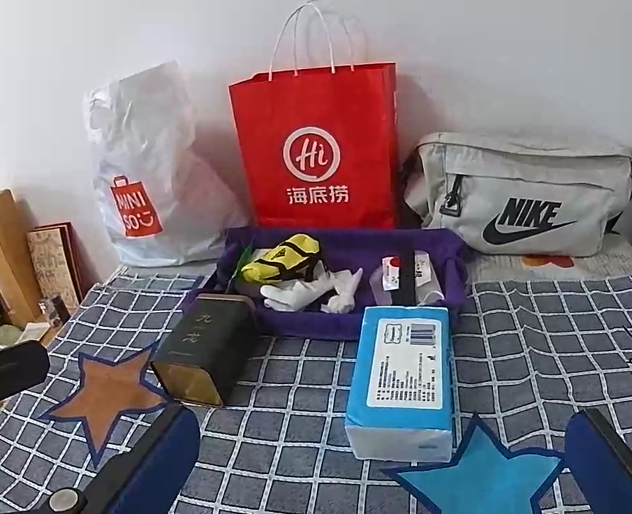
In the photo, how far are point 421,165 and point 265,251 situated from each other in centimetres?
27.9

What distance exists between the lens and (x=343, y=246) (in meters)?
0.664

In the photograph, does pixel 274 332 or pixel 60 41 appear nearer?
pixel 274 332

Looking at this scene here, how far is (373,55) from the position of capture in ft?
2.106

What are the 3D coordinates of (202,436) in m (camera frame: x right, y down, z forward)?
(-0.121, 0.179, 0.403)

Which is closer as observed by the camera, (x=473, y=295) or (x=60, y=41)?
(x=473, y=295)

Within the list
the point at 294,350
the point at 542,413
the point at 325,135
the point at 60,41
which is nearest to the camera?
the point at 542,413

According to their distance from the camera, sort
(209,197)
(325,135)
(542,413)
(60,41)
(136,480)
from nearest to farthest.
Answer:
(136,480), (542,413), (325,135), (209,197), (60,41)

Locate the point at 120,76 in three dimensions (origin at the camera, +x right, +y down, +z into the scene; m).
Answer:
(-0.396, -0.355, 0.736)

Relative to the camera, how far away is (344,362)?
47.0 cm

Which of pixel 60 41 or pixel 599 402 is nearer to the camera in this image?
pixel 599 402

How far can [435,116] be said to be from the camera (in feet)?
2.205

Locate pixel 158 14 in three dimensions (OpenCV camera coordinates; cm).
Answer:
(-30.2, -44.2, 66.2)

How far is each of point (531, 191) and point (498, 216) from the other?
0.060 m

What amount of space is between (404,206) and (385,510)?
19.14 inches

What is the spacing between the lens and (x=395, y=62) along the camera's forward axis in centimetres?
64.1

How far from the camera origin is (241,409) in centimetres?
43.2

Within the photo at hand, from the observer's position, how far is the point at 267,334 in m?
0.527

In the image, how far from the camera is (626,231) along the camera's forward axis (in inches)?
26.77

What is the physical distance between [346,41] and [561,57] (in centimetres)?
35.4

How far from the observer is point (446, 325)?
41.3cm

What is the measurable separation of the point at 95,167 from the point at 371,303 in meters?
0.493

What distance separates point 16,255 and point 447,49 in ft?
3.550
